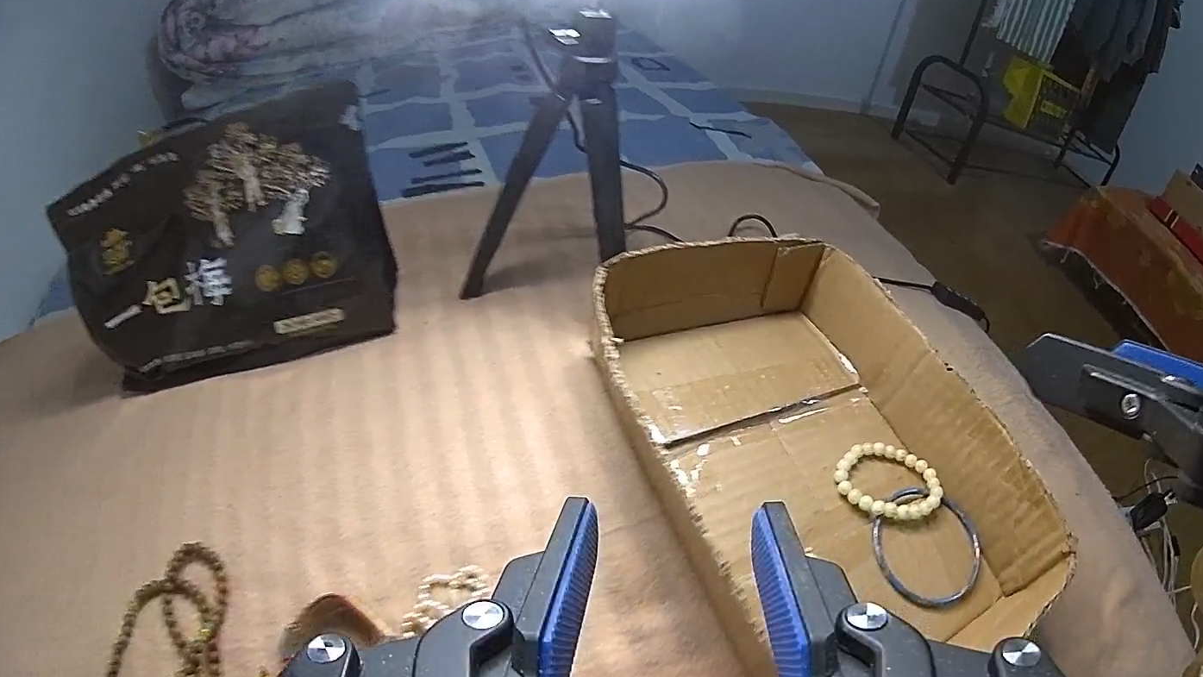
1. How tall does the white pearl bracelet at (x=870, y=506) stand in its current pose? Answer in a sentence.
It's 1.8 cm tall.
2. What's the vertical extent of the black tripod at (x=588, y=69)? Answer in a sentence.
It stands 17.9 cm high.
